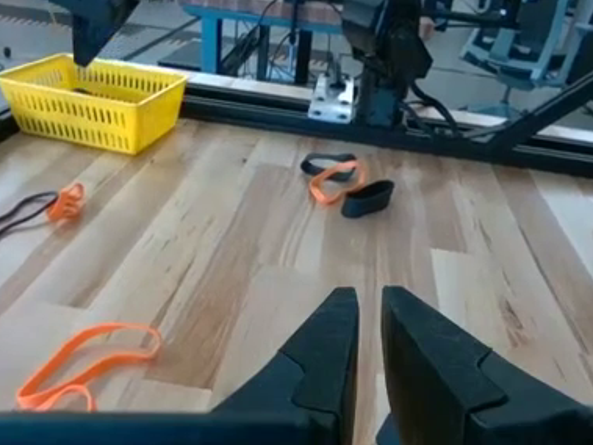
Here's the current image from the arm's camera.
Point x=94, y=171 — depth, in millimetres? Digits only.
466
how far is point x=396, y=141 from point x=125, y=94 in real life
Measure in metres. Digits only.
0.308
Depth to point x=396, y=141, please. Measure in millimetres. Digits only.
578
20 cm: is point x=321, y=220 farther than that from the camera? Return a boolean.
true
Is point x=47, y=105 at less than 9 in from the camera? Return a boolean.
false
